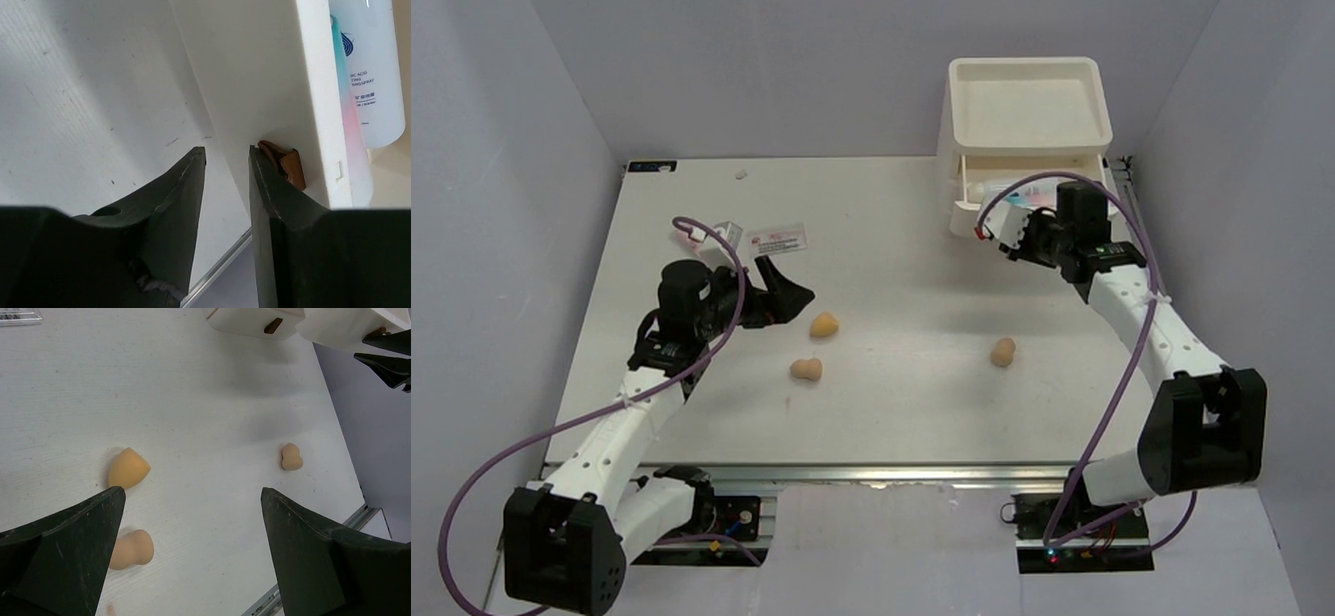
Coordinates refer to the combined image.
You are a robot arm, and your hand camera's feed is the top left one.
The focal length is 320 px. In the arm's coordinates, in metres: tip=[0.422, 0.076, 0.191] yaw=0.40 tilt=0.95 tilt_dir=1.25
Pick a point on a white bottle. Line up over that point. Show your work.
White bottle: at (360, 25)
Going straight down, the gripper lands at: (98, 103)
Gap right in the picture ≈ 0.097 m
Gap up in the picture ≈ 0.063 m
Picture right, in the arm's axes = (cos(yaw), sin(yaw)) = (cos(0.40), sin(0.40)) = (0.921, 0.389)
Picture up, in the arm's axes = (-sin(yaw), cos(yaw)) = (-0.389, 0.921)
Move = gap right * picture right + gap up * picture up = 0.097 * (0.921, 0.389) + 0.063 * (-0.389, 0.921) = (0.065, 0.096) m
Target = tip + move = (0.422, 0.076) + (0.065, 0.096) = (0.487, 0.172) m
Length of the move = sqrt(0.065^2 + 0.096^2) = 0.116 m
Already lined up (within 0.02 m)? 0.116 >= 0.02, so no
